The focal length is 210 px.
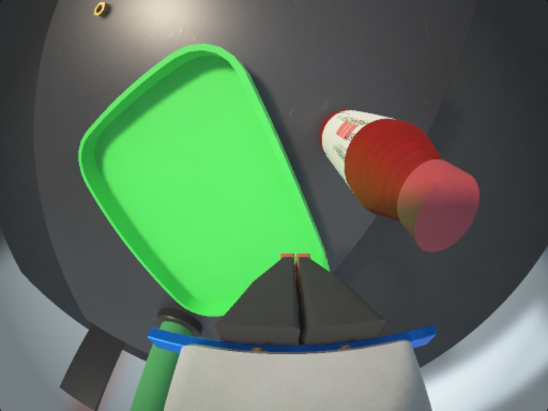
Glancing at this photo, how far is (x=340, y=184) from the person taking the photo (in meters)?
0.192

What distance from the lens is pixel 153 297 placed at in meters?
0.296

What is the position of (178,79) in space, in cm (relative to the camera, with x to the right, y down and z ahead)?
(-8.3, -10.8, 14.8)

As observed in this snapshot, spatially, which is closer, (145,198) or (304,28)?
(304,28)

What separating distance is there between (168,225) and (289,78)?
194 mm

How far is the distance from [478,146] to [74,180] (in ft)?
5.529

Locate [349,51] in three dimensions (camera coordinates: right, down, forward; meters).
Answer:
(0.062, -0.127, 0.135)

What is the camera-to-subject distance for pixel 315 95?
0.512 feet

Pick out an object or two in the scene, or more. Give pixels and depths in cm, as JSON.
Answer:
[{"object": "tray", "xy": [198, 179], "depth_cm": 19.2}, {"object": "bottle", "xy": [386, 169], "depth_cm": 7.1}]

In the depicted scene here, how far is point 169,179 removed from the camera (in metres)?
0.193

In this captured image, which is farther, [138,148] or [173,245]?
[173,245]

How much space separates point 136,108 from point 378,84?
0.726ft

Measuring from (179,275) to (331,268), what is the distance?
0.199 metres

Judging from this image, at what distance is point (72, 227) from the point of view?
0.240 meters

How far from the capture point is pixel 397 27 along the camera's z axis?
0.384ft

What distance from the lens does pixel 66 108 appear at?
0.502 feet

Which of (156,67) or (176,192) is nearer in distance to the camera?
(156,67)

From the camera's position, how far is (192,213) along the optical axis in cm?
21.0
